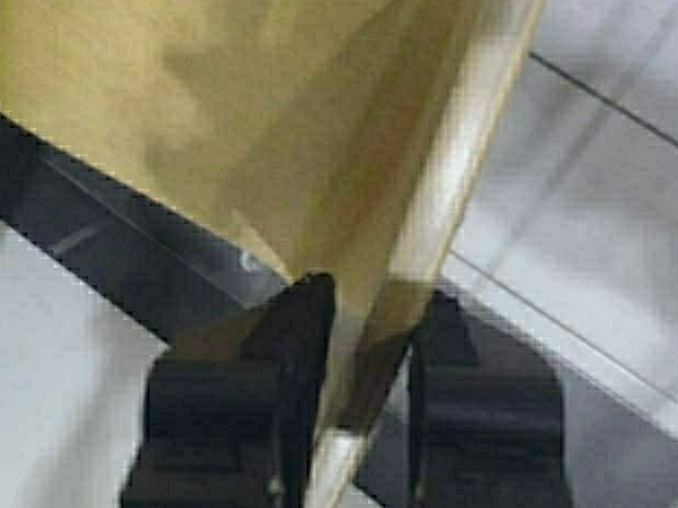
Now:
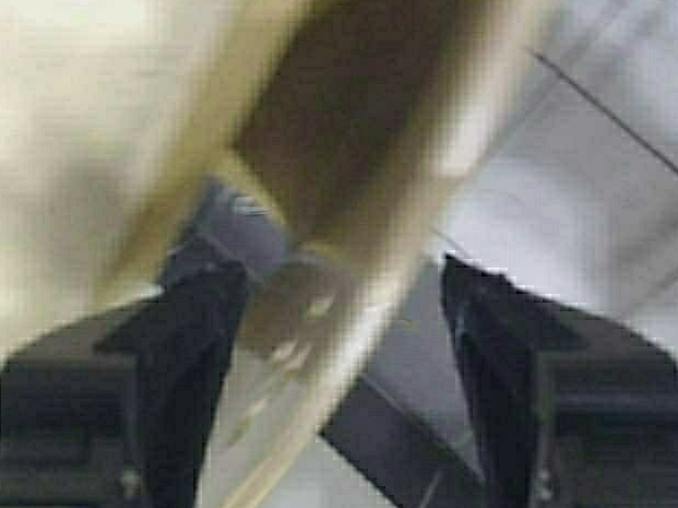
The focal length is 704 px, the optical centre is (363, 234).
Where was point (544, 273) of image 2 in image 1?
[482, 217]
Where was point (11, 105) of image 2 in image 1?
out of view
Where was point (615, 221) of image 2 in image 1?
[543, 149]
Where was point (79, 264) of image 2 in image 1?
out of view
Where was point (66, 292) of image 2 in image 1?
out of view
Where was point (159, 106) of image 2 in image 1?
out of view
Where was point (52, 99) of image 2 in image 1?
out of view
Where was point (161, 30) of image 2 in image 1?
out of view
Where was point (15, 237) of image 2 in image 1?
out of view
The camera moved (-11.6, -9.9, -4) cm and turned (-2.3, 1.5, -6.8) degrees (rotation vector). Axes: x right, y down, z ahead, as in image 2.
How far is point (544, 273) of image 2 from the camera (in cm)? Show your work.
Same point in image 1: (482, 217)
Lens distortion: small
Corrected for the turn = (482, 217) rotated by (2.3, -1.5, 6.8) degrees = (466, 202)
Shift in x = 466 - 544 = -78 px
Pixels from centre = 466 - 363 = 103 px
Depth = (focal length · move right - pixels from centre · move ahead) / shift = (704 · (-11.6) - 103 · (-4)) / (-78) = (-8166.4 - (-412)) / (-78) = -7754.4 / (-78) = 99.4 cm
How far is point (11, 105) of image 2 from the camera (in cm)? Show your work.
Same point in image 1: out of view, so can't triangulate
Estimated depth ≈ 33.1 cm
